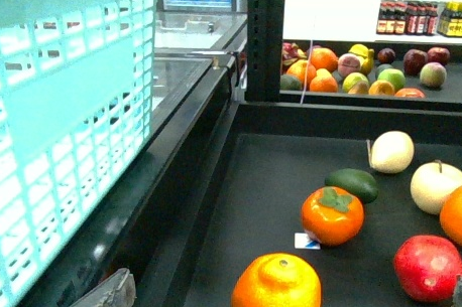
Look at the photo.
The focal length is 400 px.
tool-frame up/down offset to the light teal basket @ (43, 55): Up: 0.024 m.
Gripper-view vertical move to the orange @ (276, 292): Down.
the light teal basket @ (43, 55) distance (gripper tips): 0.237 m.
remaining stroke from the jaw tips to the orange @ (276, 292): 0.237 m.
